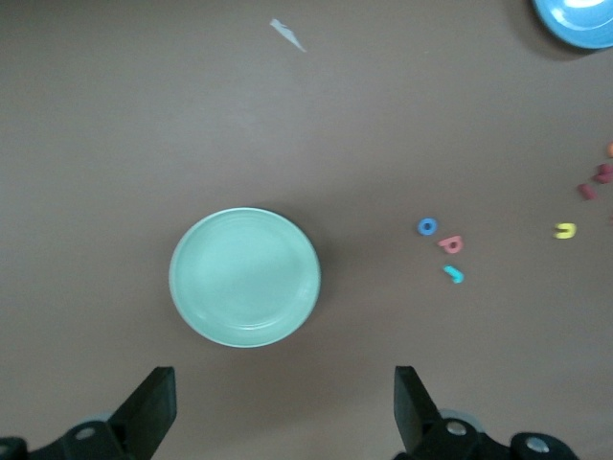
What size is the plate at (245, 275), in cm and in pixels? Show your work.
Physical size ~ 20.1 cm
Edges: (170, 277), (320, 277)
Size in the image = 320 - 170 = 150 px
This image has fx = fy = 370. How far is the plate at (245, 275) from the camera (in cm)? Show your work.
Distance = focal length * physical size / size in the image = 370 * 20.1 / 150 = 49.6 cm
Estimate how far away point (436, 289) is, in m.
0.560
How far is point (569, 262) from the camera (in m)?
0.573
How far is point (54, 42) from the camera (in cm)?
44.0
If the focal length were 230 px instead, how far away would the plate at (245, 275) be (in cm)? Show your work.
Distance = focal length * physical size / size in the image = 230 * 20.1 / 150 = 30.8 cm
